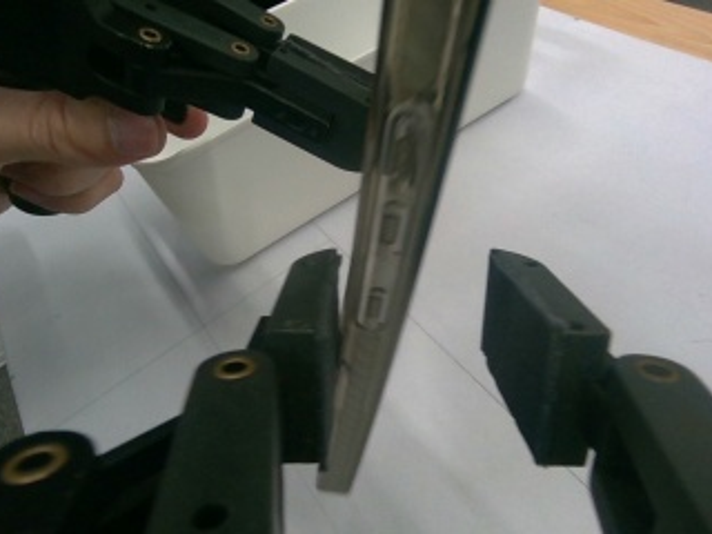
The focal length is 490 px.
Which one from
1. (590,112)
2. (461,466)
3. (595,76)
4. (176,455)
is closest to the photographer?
(176,455)

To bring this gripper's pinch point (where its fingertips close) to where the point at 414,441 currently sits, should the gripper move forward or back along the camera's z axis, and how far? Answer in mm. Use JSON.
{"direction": "forward", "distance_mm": 111}

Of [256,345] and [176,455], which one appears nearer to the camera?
[176,455]

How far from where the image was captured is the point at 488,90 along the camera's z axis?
0.329 m

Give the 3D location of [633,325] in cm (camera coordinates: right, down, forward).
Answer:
(13.7, 2.9, 23.5)

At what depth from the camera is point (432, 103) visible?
0.071 metres

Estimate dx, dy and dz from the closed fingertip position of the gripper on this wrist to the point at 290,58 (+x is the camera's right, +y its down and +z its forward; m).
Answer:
(-0.030, -0.065, 0.025)

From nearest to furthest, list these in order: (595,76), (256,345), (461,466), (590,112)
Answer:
(256,345)
(461,466)
(590,112)
(595,76)

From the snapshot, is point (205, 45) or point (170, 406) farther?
point (170, 406)

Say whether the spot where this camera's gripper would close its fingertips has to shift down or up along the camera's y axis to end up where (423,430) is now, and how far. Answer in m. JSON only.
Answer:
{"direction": "down", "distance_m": 0.070}

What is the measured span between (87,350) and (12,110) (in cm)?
18.7

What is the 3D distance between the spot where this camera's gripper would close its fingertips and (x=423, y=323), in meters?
0.151

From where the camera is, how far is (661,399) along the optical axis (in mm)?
60

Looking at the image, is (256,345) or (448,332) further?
(448,332)

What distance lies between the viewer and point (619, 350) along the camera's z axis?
22.9 centimetres

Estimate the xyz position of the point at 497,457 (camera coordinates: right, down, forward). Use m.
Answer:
(0.062, 0.084, 0.211)

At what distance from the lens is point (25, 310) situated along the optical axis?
322 millimetres

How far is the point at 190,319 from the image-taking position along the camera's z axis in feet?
0.954

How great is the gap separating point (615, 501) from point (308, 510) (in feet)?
0.580

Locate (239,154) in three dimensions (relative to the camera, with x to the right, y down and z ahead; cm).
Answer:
(-6.0, -5.8, 24.9)

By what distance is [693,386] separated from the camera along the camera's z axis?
0.063 m

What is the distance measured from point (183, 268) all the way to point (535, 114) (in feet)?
0.870

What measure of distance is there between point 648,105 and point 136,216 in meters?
0.371

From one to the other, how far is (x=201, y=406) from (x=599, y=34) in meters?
0.441

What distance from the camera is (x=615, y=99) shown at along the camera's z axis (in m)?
0.335

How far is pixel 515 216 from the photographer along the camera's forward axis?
290mm

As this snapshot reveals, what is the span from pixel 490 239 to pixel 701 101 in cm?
18.5
